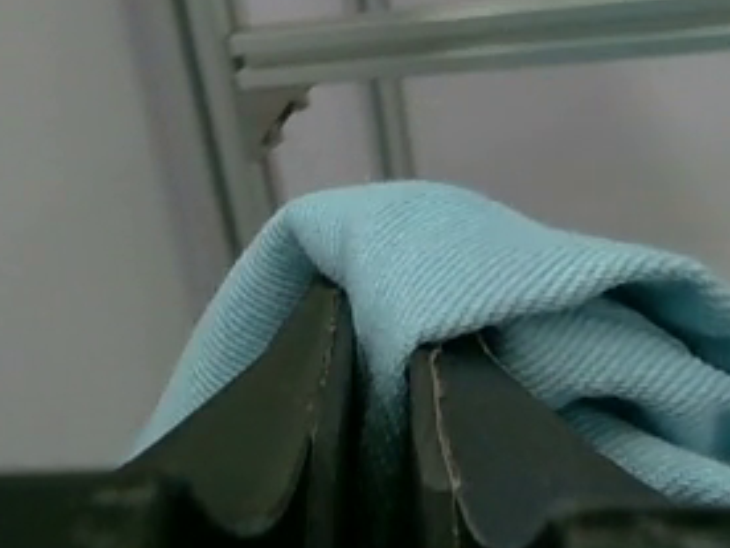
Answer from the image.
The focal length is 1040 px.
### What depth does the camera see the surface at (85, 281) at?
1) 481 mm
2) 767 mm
1)

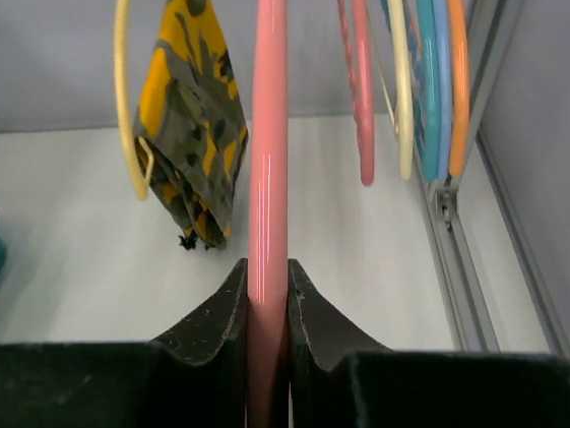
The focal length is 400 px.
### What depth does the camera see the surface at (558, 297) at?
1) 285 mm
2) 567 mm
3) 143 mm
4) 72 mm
2)

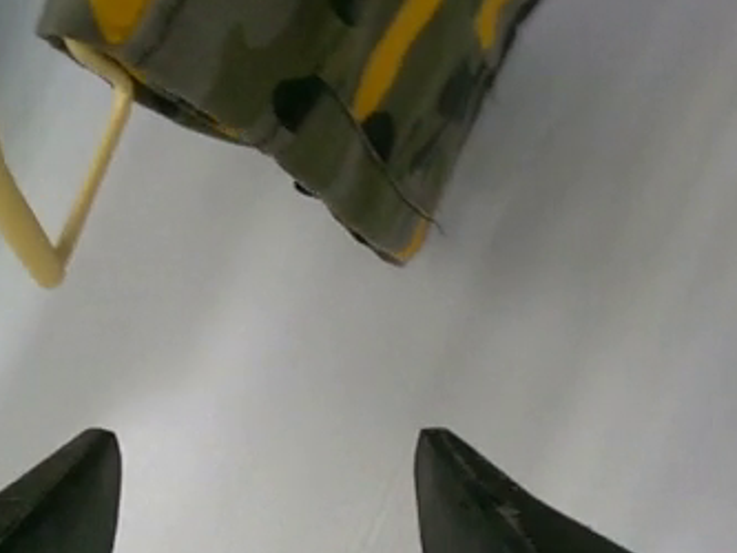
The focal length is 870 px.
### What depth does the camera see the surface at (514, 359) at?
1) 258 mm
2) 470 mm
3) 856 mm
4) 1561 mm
2)

